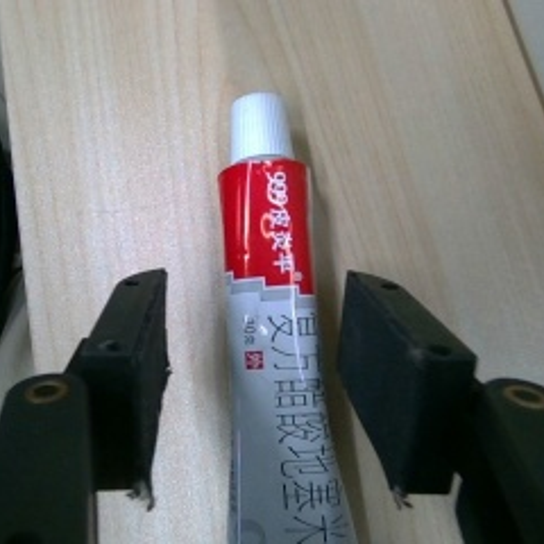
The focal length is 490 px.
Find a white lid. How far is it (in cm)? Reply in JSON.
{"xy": [257, 123], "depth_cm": 11.4}
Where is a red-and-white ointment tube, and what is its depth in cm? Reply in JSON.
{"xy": [289, 497], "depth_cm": 9.9}
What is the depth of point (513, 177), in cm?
11.5
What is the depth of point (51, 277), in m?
0.137
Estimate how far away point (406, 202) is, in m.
0.120
